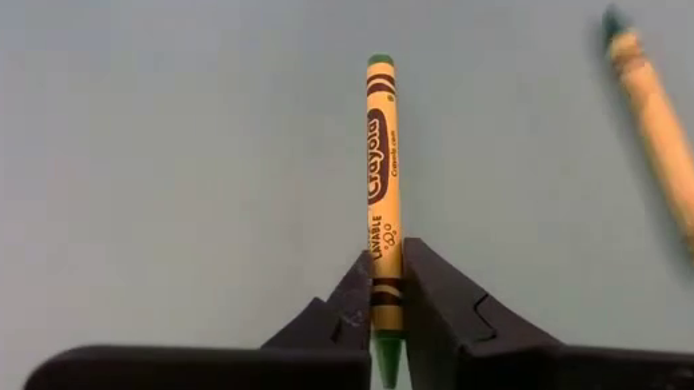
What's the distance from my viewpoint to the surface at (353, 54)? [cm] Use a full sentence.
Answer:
The camera is separated from the surface at (353, 54) by 17.2 centimeters.
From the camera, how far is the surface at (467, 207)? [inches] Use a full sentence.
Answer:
From the viewpoint of this photo, the surface at (467, 207) is 5.8 inches away.
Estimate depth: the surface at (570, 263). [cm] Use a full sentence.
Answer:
From where the picture was taken, the surface at (570, 263) is about 13.9 centimeters away.
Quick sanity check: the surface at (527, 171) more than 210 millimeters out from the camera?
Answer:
no
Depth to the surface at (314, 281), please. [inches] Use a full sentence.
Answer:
From the viewpoint of this photo, the surface at (314, 281) is 5.9 inches away.
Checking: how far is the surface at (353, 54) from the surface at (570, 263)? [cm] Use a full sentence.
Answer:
The 3D distance between the surface at (353, 54) and the surface at (570, 263) comes to 10.9 centimeters.
